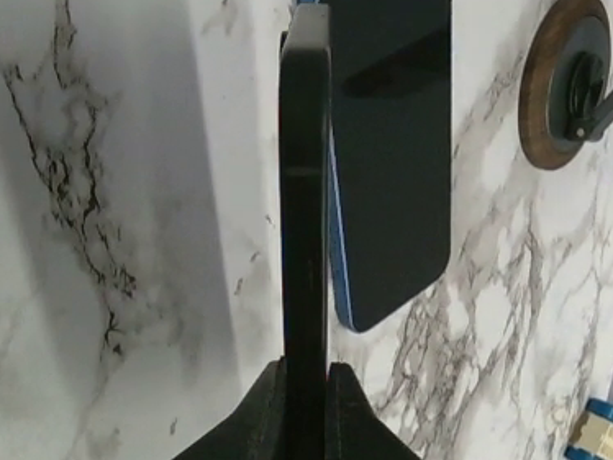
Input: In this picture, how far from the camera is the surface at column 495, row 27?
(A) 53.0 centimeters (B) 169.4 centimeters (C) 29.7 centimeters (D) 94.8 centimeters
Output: C
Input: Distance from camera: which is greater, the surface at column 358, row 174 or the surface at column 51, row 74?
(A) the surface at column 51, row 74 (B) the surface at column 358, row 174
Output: B
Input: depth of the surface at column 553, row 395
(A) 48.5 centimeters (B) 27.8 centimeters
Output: A
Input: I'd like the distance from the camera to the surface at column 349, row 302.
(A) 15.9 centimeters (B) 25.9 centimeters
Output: B
